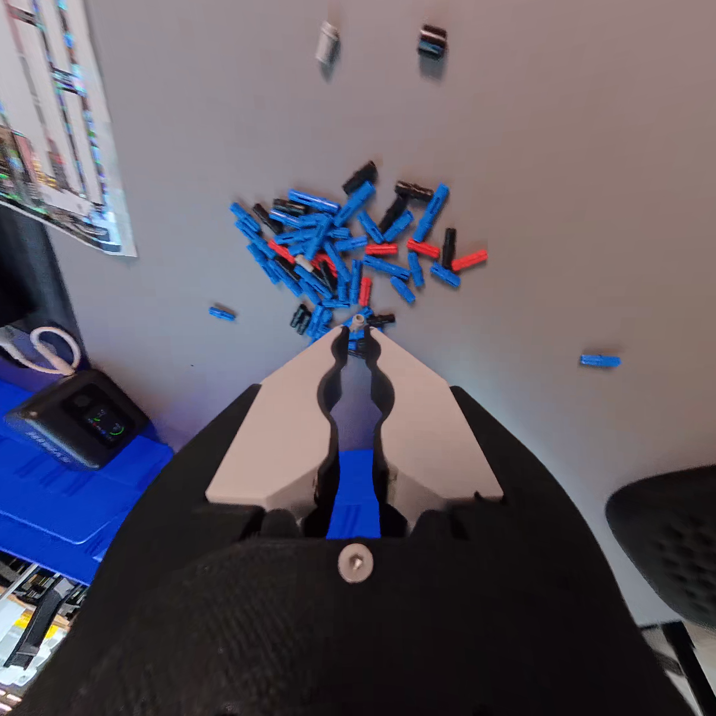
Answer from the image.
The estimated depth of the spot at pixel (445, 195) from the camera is 12.5 centimeters.
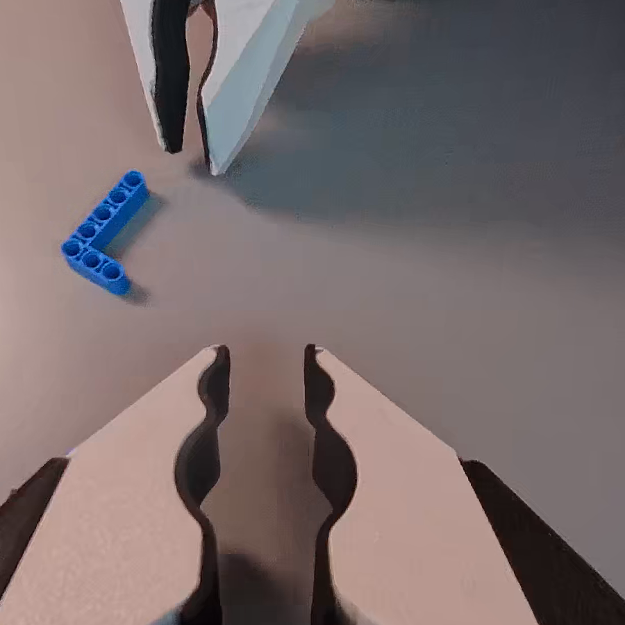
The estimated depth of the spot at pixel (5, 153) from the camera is 20.5 centimeters.
